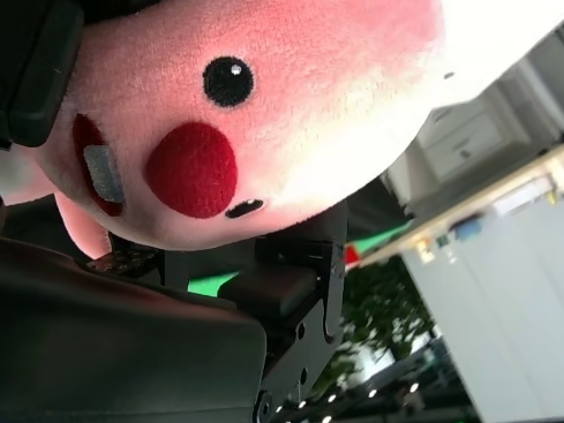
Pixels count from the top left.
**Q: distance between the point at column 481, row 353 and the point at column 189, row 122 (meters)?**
2.86 metres

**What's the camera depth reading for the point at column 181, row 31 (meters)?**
0.08 metres

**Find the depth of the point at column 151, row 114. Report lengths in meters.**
0.08 metres

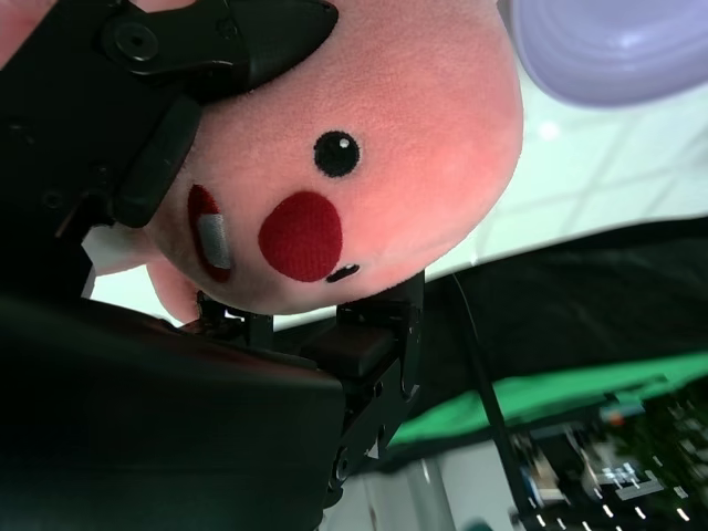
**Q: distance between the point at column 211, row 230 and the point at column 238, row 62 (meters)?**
0.03 metres

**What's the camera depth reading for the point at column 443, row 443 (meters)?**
1.02 metres

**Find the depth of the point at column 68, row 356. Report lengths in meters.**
0.05 metres

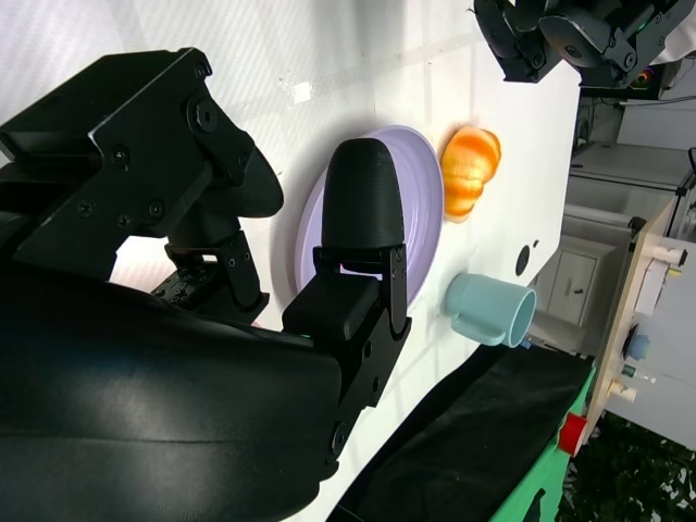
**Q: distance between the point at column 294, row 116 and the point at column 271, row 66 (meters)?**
0.04 metres

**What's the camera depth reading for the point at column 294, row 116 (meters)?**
0.30 metres

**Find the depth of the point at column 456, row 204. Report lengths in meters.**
0.47 metres

